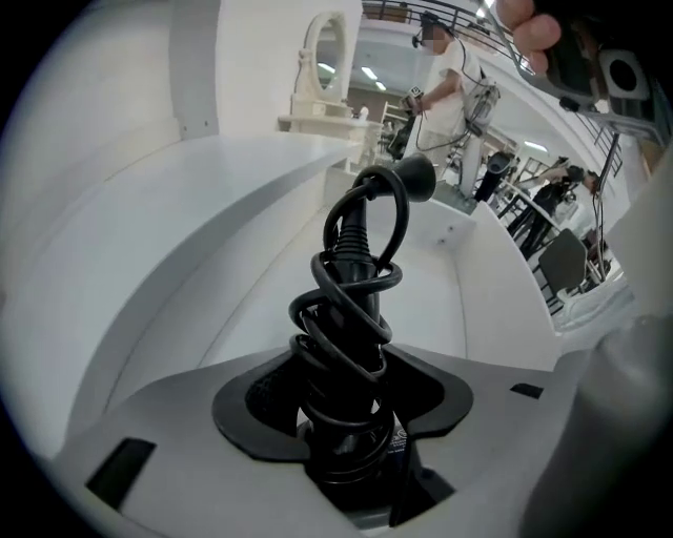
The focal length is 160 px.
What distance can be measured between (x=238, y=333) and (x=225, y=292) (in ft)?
0.150

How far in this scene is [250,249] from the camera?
0.161 m

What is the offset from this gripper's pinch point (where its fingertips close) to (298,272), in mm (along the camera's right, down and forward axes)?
(-62, -48, 95)

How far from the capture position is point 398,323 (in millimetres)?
182

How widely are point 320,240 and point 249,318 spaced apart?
0.153 m

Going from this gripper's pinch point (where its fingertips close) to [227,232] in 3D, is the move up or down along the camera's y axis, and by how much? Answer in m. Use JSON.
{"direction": "up", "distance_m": 0.074}

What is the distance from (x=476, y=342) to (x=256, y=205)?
27.1cm

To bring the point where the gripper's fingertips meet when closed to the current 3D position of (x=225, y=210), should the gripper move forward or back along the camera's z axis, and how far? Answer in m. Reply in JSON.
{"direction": "back", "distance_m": 0.034}

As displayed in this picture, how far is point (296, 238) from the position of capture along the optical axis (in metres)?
0.245

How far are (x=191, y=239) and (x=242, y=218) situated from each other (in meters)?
0.035

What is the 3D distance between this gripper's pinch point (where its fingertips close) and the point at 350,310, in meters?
0.038

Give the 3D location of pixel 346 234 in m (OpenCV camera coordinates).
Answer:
(0.004, -0.021, 0.096)

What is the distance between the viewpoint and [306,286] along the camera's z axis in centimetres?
19.5

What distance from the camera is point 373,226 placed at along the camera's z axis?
11.61 inches

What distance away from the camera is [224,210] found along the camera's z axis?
0.247 ft

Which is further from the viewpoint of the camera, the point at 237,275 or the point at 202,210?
the point at 237,275

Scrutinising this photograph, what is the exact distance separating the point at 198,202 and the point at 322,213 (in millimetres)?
232

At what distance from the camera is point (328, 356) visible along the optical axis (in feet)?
0.284

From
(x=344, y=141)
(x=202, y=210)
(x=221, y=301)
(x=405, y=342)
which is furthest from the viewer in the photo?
(x=344, y=141)

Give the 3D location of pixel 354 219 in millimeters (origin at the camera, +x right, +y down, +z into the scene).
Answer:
(10, -30, 95)

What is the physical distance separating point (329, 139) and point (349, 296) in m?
0.284

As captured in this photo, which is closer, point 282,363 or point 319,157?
point 282,363

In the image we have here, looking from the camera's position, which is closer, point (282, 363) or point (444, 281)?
point (282, 363)

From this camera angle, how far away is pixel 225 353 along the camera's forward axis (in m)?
0.131

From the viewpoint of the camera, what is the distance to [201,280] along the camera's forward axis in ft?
0.362

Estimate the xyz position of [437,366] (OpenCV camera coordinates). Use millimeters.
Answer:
(54, 54, 71)

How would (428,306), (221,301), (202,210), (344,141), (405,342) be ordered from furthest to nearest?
(344,141) > (428,306) > (405,342) > (221,301) > (202,210)
